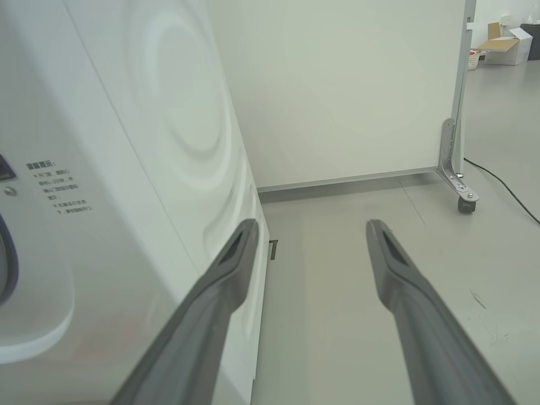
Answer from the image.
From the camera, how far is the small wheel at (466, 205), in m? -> The distance from the camera to the small wheel at (466, 205) is 0.735m.
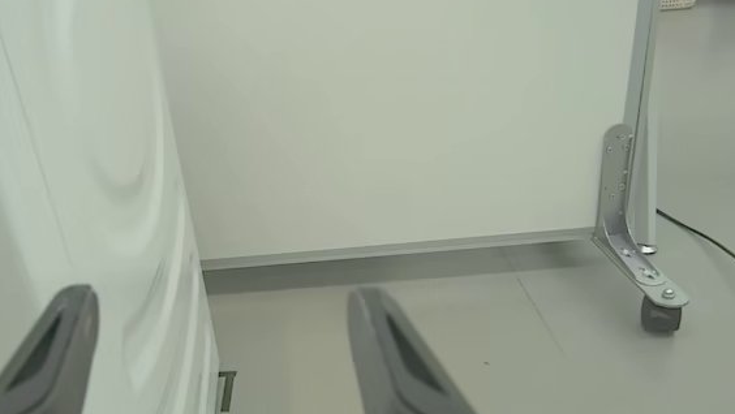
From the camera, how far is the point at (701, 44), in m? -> The distance from the camera to the point at (701, 44) is 2.499m.
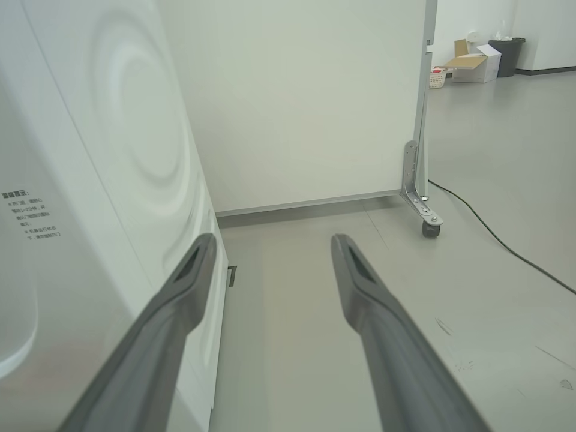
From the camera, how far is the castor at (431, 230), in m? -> The distance from the camera to the castor at (431, 230) is 0.861m.
